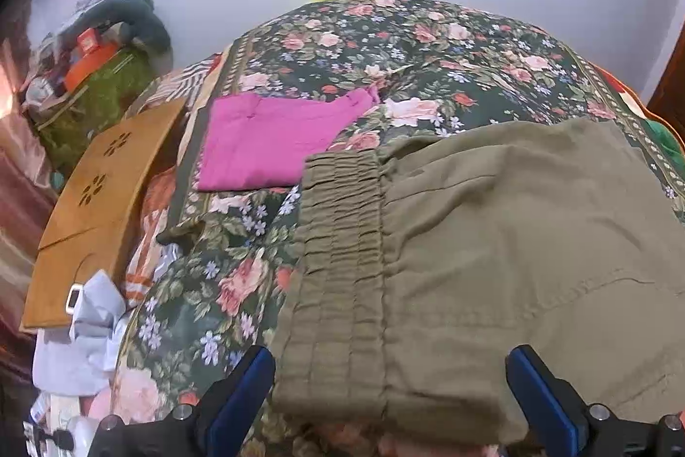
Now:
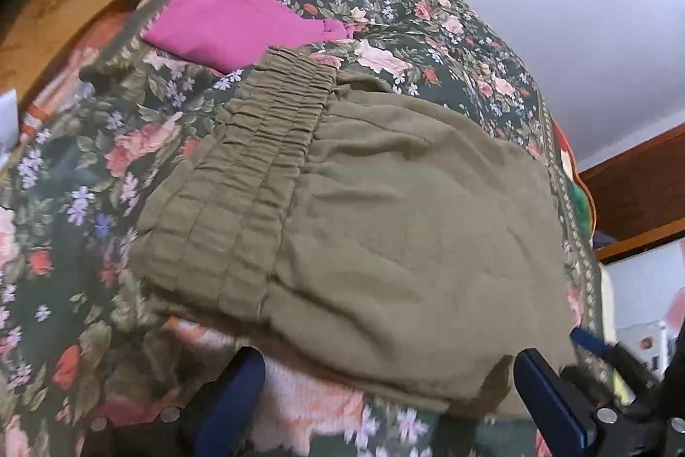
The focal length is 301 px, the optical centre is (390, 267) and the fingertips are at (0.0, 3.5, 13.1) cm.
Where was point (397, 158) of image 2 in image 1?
[468, 207]
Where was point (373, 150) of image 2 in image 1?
[441, 216]
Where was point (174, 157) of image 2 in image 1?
[273, 289]
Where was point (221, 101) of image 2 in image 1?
[292, 224]
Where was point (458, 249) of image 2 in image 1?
[554, 276]
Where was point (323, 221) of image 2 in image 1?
[418, 319]
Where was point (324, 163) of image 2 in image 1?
[401, 259]
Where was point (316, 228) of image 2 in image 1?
[413, 329]
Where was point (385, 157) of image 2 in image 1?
[457, 213]
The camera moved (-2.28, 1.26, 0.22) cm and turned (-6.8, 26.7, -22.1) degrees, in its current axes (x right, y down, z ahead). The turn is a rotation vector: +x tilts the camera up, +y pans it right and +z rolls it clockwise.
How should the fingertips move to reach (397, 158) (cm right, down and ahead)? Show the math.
In image 1: (468, 207)
Lens distortion: too large to triangulate
Depth by eye ≈ 16.1 cm
Right of the camera ≈ 0.4 cm
Down from the camera ≈ -6.1 cm
From the fingertips = (right, down, depth) - fingertips = (0.4, -6.1, 16.1) - (0.0, 3.5, 13.1) = (0.4, -9.6, 3.0) cm
Is that point where the fingertips would close? no
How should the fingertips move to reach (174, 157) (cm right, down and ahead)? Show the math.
In image 1: (273, 289)
Lens distortion: too large to triangulate
Depth by eye ≈ 11.7 cm
Right of the camera ≈ -11.1 cm
Down from the camera ≈ -5.7 cm
From the fingertips = (right, down, depth) - fingertips = (-11.1, -5.7, 11.7) - (0.0, 3.5, 13.1) = (-11.1, -9.2, -1.4) cm
Is that point where the fingertips would close? no
